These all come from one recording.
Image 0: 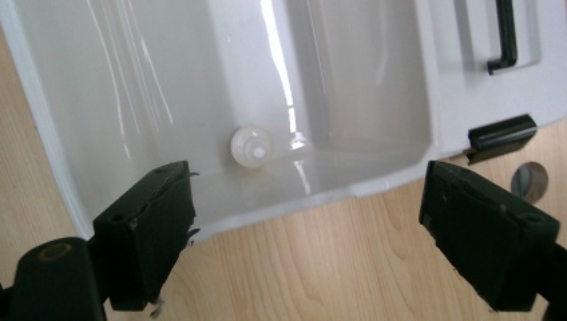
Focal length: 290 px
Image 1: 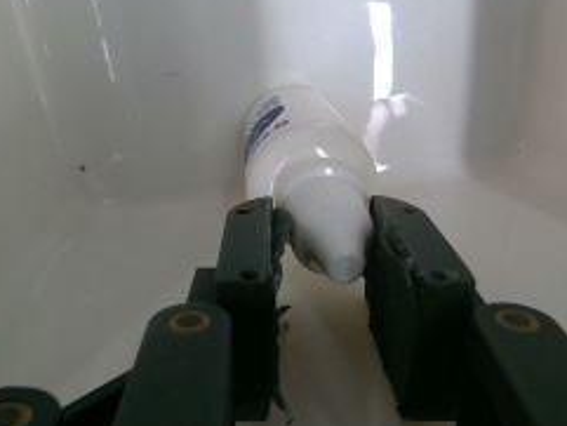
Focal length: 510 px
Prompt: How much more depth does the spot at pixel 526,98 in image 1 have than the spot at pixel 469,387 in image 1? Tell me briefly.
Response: Close to 8.7 centimeters.

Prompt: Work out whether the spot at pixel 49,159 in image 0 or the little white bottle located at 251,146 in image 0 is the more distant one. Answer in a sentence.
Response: I think the little white bottle located at 251,146 in image 0.

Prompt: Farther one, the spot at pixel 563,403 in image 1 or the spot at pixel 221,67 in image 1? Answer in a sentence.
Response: The spot at pixel 221,67 in image 1, it's more distant.

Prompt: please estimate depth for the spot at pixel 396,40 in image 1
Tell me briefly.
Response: Approximately 15.4 centimeters.

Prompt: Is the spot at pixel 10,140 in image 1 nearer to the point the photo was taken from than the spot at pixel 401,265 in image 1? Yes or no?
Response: no

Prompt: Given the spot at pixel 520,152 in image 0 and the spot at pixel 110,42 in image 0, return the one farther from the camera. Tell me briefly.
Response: Probably the spot at pixel 520,152 in image 0.

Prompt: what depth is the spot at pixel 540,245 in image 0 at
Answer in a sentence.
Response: It's roughly 6.1 centimeters from the lens.

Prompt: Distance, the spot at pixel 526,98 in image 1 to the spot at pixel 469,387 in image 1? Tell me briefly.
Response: Just about 11.8 centimeters.

